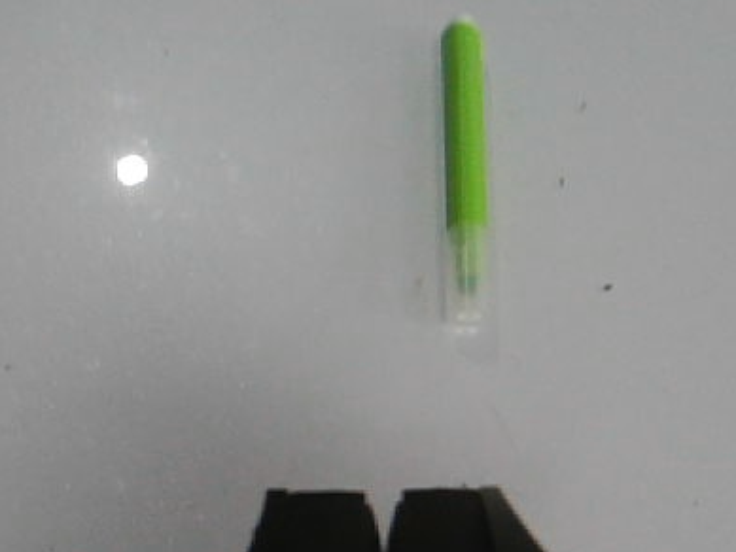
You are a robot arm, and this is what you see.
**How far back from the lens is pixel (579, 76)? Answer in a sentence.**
In camera coordinates, pixel (579, 76) has a depth of 383 mm.

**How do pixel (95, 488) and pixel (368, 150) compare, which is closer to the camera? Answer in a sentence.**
When pixel (95, 488) and pixel (368, 150) are compared by distance to the camera, the closer is pixel (95, 488).

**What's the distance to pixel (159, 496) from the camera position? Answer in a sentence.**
The scene depth at pixel (159, 496) is 316 mm.

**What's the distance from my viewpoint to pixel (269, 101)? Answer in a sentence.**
From the viewpoint of this photo, pixel (269, 101) is 384 mm away.

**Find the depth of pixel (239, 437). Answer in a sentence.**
The z-distance from the camera to pixel (239, 437) is 323 mm.

